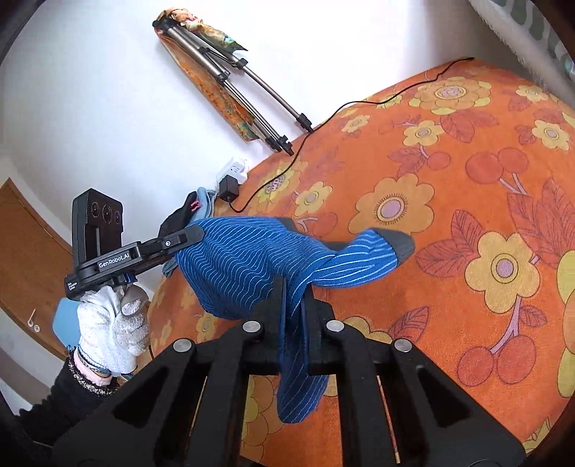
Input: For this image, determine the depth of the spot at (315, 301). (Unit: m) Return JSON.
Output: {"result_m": 0.093}
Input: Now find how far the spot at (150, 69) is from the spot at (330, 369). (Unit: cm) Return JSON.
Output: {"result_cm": 72.0}
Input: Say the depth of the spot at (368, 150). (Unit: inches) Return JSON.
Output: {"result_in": 12.4}
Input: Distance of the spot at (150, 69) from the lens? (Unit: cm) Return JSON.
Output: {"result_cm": 40.8}
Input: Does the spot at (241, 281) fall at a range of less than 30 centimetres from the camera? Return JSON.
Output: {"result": true}
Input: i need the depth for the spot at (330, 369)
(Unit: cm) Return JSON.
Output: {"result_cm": 6.2}
